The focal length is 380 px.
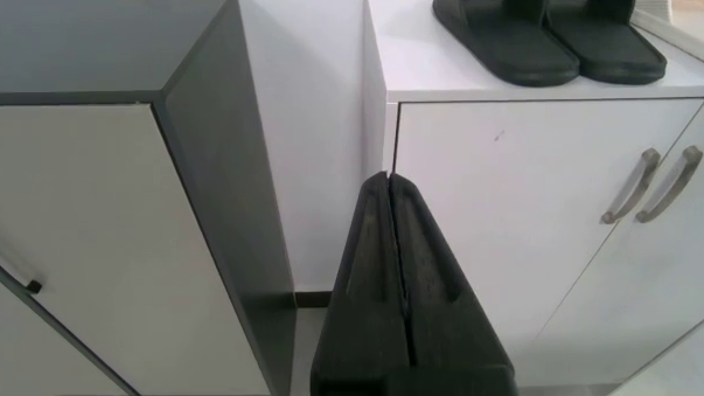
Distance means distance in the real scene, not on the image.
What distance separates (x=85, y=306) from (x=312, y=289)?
0.518 m

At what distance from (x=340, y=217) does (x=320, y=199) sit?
2.43 inches

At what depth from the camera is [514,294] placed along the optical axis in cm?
49.0

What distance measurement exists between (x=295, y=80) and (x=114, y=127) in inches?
11.69

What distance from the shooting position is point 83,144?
31.3cm

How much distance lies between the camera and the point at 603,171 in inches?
13.46

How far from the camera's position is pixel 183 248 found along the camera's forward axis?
1.320ft

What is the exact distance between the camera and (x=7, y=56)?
338 mm

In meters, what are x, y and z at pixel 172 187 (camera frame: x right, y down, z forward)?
(-0.163, -0.009, 0.348)

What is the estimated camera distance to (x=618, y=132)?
1.017 ft

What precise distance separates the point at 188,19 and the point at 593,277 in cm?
55.1

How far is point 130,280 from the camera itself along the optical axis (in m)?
0.437

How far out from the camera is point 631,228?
0.401m

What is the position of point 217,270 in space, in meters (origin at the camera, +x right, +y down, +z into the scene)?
(-0.151, 0.082, 0.431)

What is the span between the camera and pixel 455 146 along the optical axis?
0.323 m

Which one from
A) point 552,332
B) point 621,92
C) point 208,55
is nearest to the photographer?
point 621,92

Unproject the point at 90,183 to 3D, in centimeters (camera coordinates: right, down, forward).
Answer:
(-23.3, -1.2, 34.2)

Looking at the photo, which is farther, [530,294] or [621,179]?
[530,294]

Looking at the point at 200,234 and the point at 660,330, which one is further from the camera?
the point at 660,330

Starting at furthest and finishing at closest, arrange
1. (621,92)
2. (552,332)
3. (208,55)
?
(552,332) > (208,55) > (621,92)

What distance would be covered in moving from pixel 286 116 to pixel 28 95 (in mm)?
341

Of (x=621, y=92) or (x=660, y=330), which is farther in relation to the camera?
(x=660, y=330)

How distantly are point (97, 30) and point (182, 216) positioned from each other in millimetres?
197
